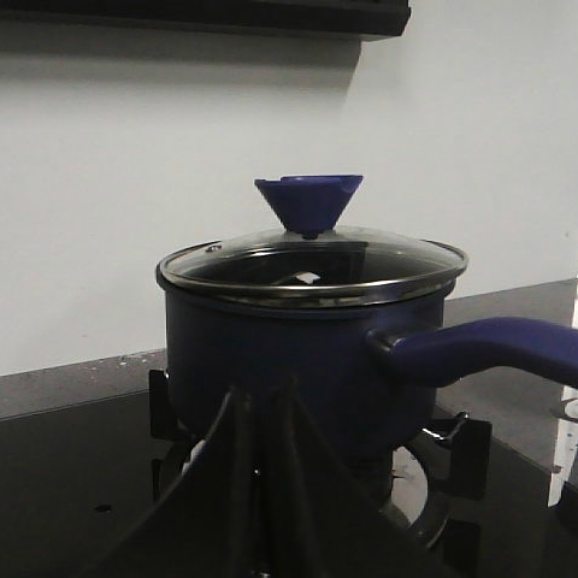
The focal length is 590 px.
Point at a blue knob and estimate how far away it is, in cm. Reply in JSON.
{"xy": [307, 199], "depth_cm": 30.7}
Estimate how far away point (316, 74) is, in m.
0.605
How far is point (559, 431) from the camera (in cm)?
44.7
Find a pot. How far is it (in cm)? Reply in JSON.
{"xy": [273, 348], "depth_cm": 27.0}
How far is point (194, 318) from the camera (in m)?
0.288
